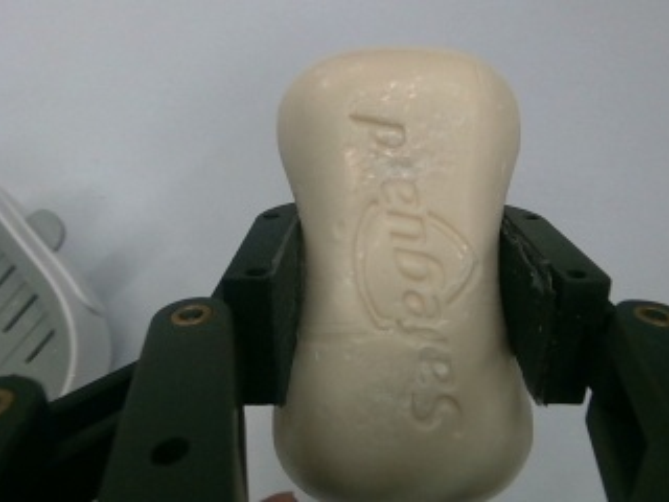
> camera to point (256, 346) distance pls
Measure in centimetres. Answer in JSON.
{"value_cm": 7.8}
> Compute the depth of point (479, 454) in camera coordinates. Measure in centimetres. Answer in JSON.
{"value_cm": 7.8}
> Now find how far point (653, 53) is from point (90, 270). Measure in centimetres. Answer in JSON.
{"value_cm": 32.3}
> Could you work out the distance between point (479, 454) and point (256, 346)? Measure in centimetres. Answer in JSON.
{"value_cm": 4.3}
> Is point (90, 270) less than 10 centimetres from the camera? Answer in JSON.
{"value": false}
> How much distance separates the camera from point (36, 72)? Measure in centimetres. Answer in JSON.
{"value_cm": 26.9}
